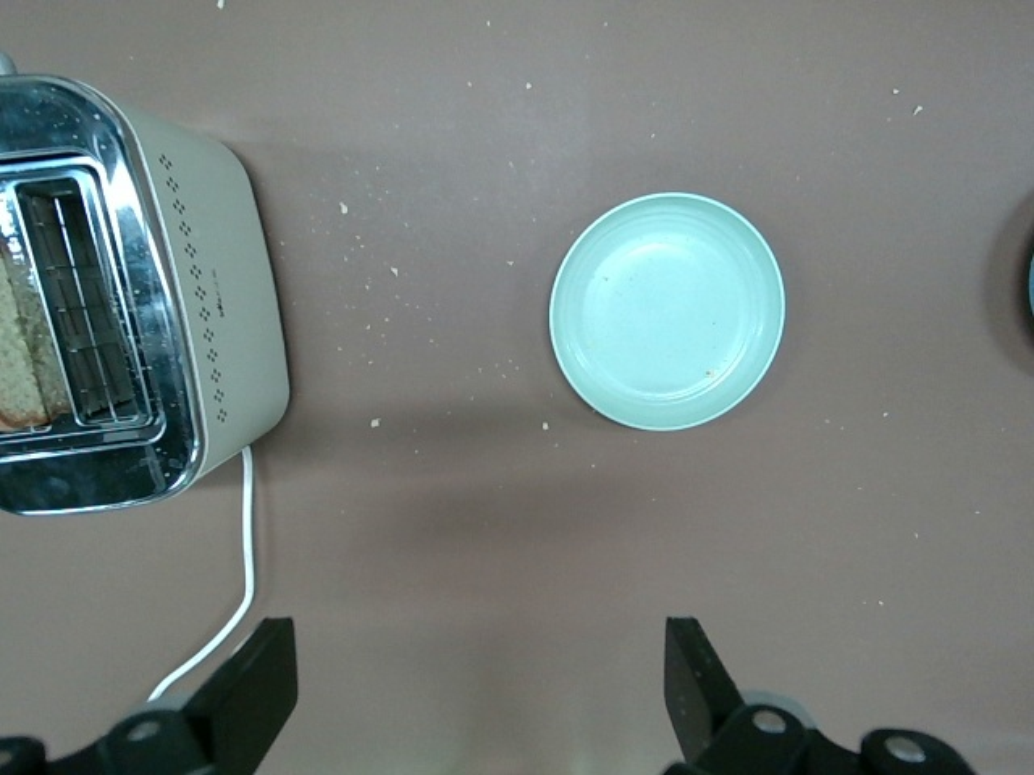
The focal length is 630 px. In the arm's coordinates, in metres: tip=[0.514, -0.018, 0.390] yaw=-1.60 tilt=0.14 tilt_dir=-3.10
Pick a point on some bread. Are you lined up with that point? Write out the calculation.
Bread: pixel (34, 396)
Going straight down, the gripper lands at: (505, 362)
Gap right in the picture ~ -0.266 m
Gap up in the picture ~ 0.020 m, ignoring height (the point only appears below the landing spot because of the viewpoint)
Picture right, in the arm's axes = (cos(yaw), sin(yaw)) = (cos(-1.60), sin(-1.60)) = (-0.029, -1.000)
Picture up, in the arm's axes = (-sin(yaw), cos(yaw)) = (1.000, -0.029)
Move = gap right * picture right + gap up * picture up = -0.266 * (-0.029, -1.000) + 0.020 * (1.000, -0.029) = (0.028, 0.265) m
New position = tip + move = (0.514, -0.018) + (0.028, 0.265) = (0.542, 0.247) m
Distance to move = sqrt(0.028**2 + 0.265**2) = 0.266 m
Lined up (within 0.02 m)? 0.266 >= 0.02, so no
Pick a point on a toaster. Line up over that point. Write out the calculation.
Toaster: pixel (146, 362)
Going straight down, the gripper lands at: (505, 362)
Gap right in the picture ~ -0.204 m
Gap up in the picture ~ 0.037 m
Picture right, in the arm's axes = (cos(yaw), sin(yaw)) = (cos(-1.60), sin(-1.60)) = (-0.029, -1.000)
Picture up, in the arm's axes = (-sin(yaw), cos(yaw)) = (1.000, -0.029)
Move = gap right * picture right + gap up * picture up = -0.204 * (-0.029, -1.000) + 0.037 * (1.000, -0.029) = (0.043, 0.203) m
New position = tip + move = (0.514, -0.018) + (0.043, 0.203) = (0.557, 0.185) m
Distance to move = sqrt(0.043**2 + 0.203**2) = 0.208 m
Lined up already (within 0.02 m)? 0.208 >= 0.02, so no
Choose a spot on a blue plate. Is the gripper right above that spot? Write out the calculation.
Blue plate: pixel (669, 299)
Going straight down, the gripper lands at: (505, 362)
Gap right in the picture ~ 0.142 m
Gap up in the picture ~ 0.053 m
Picture right, in the arm's axes = (cos(yaw), sin(yaw)) = (cos(-1.60), sin(-1.60)) = (-0.029, -1.000)
Picture up, in the arm's axes = (-sin(yaw), cos(yaw)) = (1.000, -0.029)
Move = gap right * picture right + gap up * picture up = 0.142 * (-0.029, -1.000) + 0.053 * (1.000, -0.029) = (0.049, -0.144) m
New position = tip + move = (0.514, -0.018) + (0.049, -0.144) = (0.563, -0.162) m
Distance to move = sqrt(0.049**2 + (-0.144)**2) = 0.152 m
Lined up (within 0.02 m)? 0.152 >= 0.02, so no
